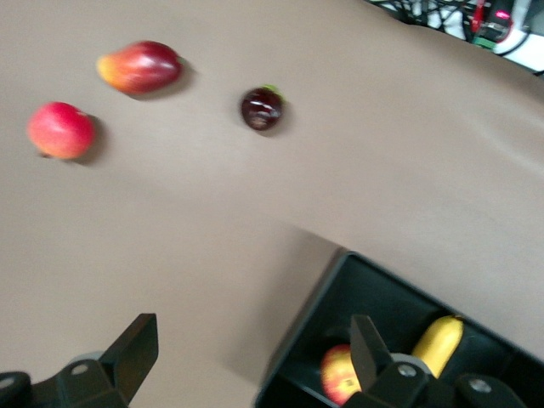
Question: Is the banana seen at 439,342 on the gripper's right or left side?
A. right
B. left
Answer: A. right

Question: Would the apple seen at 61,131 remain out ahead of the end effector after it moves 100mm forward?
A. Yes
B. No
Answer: A. Yes

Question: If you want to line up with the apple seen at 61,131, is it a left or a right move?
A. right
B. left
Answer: B. left

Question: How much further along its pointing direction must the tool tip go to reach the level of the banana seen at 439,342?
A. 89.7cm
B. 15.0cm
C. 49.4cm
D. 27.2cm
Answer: D. 27.2cm

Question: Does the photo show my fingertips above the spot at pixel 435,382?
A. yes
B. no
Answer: A. yes

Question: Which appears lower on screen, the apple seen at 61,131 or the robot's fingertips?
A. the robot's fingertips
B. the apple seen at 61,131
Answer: A. the robot's fingertips

